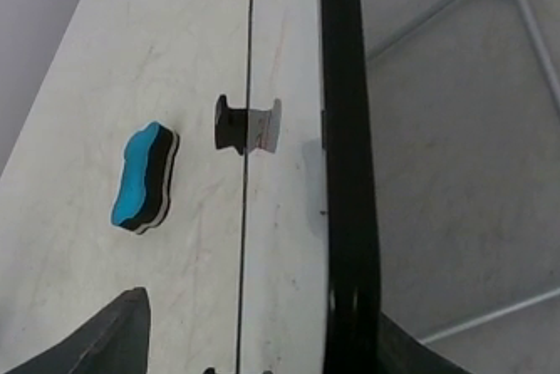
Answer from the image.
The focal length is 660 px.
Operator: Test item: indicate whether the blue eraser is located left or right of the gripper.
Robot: Left
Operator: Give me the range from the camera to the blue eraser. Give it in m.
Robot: About 0.408 meters
